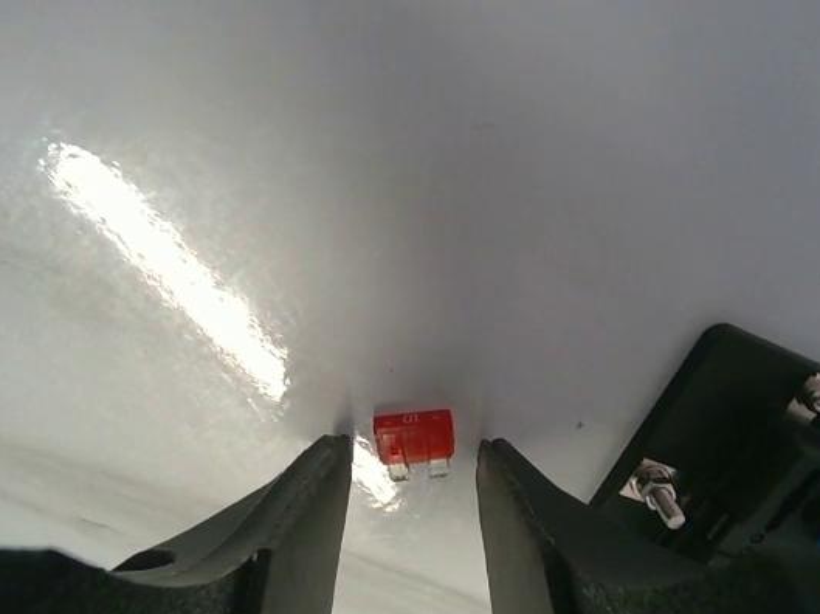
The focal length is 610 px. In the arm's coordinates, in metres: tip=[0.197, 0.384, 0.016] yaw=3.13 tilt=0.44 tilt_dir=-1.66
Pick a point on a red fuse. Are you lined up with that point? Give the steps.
Red fuse: at (408, 438)
Where the gripper would land: (401, 449)
Error right in the image ≈ 0.002 m
Error up in the image ≈ 0.003 m
Image right, in the arm's axes = (cos(yaw), sin(yaw)) = (cos(3.13), sin(3.13)) = (-1.000, 0.012)
Image up, in the arm's axes = (-sin(yaw), cos(yaw)) = (-0.012, -1.000)
Move = error right × image right + error up × image up = 0.002 × (-1.000, 0.012) + 0.003 × (-0.012, -1.000) = (-0.002, -0.003) m
Target = tip + move = (0.197, 0.384) + (-0.002, -0.003) = (0.195, 0.381) m
Distance to move = √((-0.002)² + (-0.003)²) = 0.004 m
Lined up (within 0.02 m)? 0.004 < 0.02, so yes
